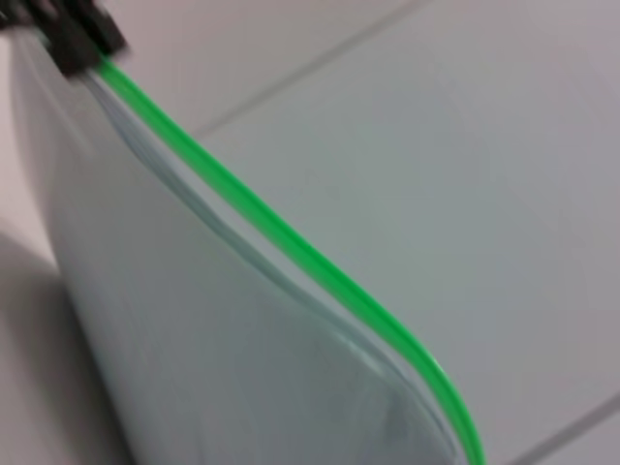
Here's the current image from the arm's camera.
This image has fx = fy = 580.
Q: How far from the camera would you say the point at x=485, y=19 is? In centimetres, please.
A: 52.2 cm.
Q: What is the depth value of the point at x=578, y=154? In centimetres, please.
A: 47.2 cm.
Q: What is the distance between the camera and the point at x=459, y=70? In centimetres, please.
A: 51.3 cm.
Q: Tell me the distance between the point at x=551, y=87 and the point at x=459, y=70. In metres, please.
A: 0.077 m.
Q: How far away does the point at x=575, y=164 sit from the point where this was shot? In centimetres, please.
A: 47.0 cm.
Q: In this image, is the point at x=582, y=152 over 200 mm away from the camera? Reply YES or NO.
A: YES.
